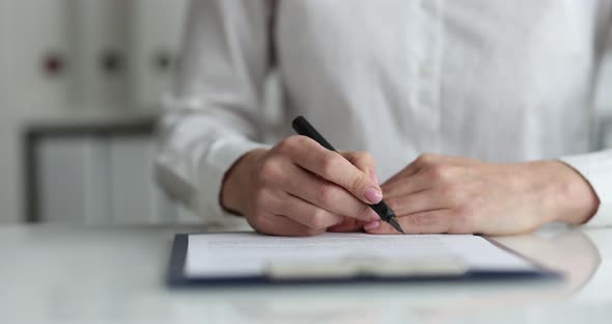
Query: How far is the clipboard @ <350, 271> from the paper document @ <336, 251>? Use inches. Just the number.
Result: 3.3
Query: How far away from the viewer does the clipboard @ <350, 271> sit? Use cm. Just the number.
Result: 68.3
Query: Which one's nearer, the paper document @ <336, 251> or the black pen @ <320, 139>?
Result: paper document
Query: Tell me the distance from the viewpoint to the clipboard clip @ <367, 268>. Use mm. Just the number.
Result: 687
